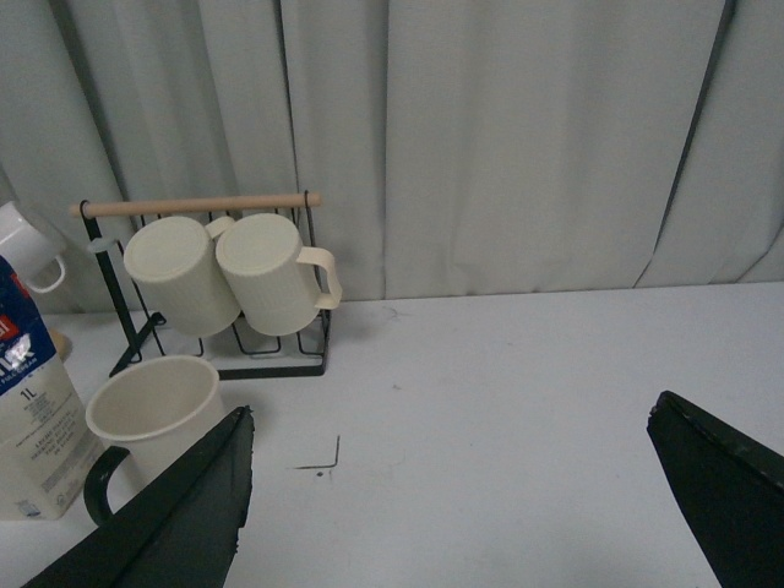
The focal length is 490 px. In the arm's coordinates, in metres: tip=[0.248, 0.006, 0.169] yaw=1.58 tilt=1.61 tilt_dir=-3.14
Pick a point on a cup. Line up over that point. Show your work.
Cup: at (153, 410)
Going straight down, the gripper lands: below the picture
Error right in the picture ≈ -0.218 m
Error up in the picture ≈ 0.241 m
Picture right, in the arm's axes = (cos(yaw), sin(yaw)) = (cos(1.58), sin(1.58)) = (-0.009, 1.000)
Picture up, in the arm's axes = (-sin(yaw), cos(yaw)) = (-1.000, -0.009)
Move = error right · picture right + error up · picture up = -0.218 · (-0.009, 1.000) + 0.241 · (-1.000, -0.009) = (-0.239, -0.220) m
Target = tip + move = (0.248, 0.006) + (-0.239, -0.220) = (0.009, -0.214) m
Length of the move = √((-0.239)² + (-0.220)²) = 0.325 m
Lined up before the move (within 0.02 m)? 0.325 ≥ 0.02, so no
